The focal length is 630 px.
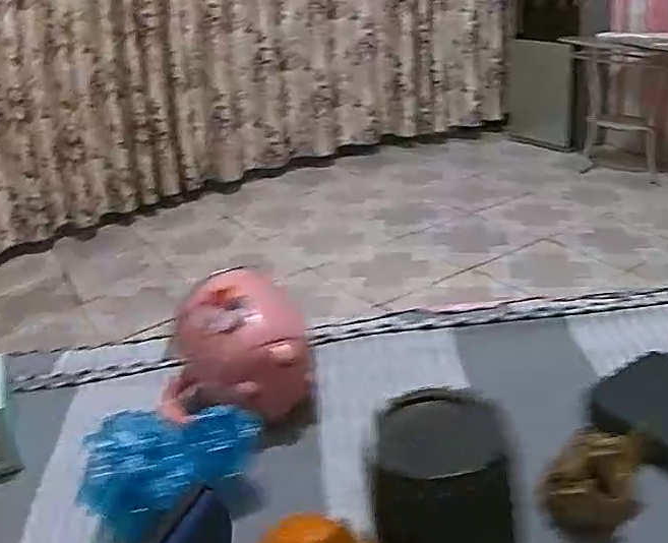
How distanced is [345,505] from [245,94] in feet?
7.526

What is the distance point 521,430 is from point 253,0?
229.7 cm

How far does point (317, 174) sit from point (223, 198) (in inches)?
16.28

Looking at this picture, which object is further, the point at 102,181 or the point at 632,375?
the point at 102,181

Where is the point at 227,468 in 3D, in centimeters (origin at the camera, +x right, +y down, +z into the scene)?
(-5.5, 9.3, 29.3)

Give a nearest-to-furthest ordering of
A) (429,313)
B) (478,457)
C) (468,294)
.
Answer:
1. (478,457)
2. (429,313)
3. (468,294)

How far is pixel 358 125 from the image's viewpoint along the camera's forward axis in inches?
107.39

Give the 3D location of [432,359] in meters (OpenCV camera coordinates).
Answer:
(0.064, 0.057, 0.404)

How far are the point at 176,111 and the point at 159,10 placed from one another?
38.7cm

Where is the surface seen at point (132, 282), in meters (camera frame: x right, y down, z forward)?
(-0.598, 0.024, 1.789)

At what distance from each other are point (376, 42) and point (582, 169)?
40.91 inches

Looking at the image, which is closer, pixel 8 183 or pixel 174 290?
pixel 174 290

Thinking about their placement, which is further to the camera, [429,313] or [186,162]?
[186,162]

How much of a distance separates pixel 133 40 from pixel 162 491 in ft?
6.885

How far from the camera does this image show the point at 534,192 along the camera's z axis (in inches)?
85.29

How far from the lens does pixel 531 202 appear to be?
207.0 centimetres

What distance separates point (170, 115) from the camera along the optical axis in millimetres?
2264

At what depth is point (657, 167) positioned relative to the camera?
7.685 ft

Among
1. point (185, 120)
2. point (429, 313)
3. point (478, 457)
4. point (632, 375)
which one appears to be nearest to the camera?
point (478, 457)

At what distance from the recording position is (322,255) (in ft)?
5.950

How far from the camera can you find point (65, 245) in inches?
85.52

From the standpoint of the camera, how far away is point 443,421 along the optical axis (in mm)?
243

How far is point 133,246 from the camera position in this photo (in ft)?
6.798
